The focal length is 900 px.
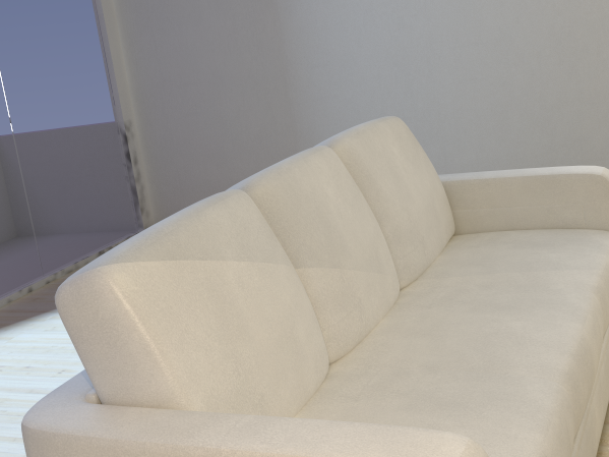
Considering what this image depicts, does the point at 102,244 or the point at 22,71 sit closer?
the point at 22,71

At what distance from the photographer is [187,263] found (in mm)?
1854

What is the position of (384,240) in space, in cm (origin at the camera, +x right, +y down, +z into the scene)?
(24, 4, 271)

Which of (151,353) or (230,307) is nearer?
(151,353)

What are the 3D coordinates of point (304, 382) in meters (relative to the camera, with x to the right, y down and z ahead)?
(0.00, 0.35, 2.06)

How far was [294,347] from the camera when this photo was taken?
2.05 m

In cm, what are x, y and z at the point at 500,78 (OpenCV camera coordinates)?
(107, -82, 495)

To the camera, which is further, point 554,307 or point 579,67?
point 579,67

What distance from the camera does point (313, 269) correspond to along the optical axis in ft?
7.50

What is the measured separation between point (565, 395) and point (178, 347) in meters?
0.87

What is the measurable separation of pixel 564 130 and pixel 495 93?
1.37 ft

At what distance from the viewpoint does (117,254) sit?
68.8 inches

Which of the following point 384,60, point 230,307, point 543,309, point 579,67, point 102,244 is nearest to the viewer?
point 230,307

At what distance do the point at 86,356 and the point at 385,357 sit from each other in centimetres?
82

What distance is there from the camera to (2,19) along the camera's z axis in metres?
4.89

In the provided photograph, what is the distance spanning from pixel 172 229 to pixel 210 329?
0.23m

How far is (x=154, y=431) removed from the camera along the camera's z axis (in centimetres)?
158

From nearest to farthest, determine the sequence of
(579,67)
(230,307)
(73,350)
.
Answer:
(230,307), (73,350), (579,67)

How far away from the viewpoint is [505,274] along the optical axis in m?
2.77

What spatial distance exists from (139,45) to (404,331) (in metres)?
3.91

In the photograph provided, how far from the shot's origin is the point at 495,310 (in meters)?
2.46

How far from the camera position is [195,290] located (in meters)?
1.83

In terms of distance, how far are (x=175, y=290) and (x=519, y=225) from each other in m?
1.81
